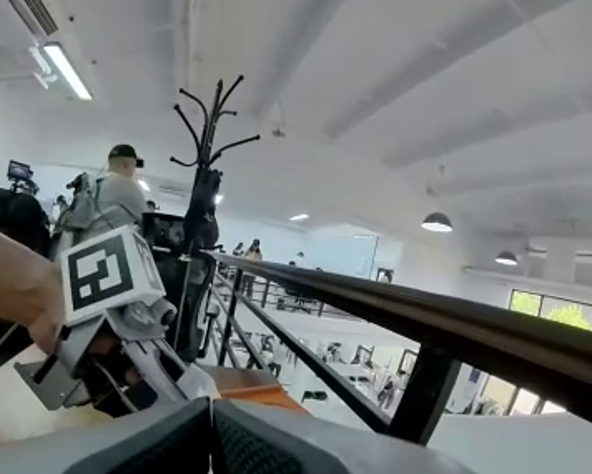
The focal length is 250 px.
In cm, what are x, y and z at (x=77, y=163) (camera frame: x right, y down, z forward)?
(-428.7, -172.3, 383.0)

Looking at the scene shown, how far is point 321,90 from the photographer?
4.376 meters

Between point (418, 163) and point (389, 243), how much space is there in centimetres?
233.7

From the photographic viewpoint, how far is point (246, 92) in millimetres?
4374

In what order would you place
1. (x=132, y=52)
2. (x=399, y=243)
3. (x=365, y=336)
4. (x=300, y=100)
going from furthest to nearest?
(x=399, y=243) → (x=365, y=336) → (x=300, y=100) → (x=132, y=52)

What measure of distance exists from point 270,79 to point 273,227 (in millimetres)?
3261

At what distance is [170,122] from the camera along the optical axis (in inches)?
176.59

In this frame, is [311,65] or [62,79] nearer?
[62,79]

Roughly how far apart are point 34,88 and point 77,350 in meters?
5.790

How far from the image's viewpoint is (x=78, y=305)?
12.5 centimetres

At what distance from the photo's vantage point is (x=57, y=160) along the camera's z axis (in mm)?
3597

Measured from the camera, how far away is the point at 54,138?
3448 mm

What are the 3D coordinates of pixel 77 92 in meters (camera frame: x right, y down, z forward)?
(-3.178, -2.510, 2.768)

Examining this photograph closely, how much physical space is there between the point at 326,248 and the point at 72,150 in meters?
6.507

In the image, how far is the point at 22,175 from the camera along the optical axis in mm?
867

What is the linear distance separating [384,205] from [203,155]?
20.584ft

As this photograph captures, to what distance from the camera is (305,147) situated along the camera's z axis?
18.406ft

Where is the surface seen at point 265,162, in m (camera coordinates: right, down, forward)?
(-0.599, -1.595, 5.356)

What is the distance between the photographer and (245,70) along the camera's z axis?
3839mm

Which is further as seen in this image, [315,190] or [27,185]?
[315,190]

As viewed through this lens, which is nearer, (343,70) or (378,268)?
(343,70)

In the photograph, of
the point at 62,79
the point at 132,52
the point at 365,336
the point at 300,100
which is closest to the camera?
the point at 62,79

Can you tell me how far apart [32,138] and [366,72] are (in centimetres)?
630.6
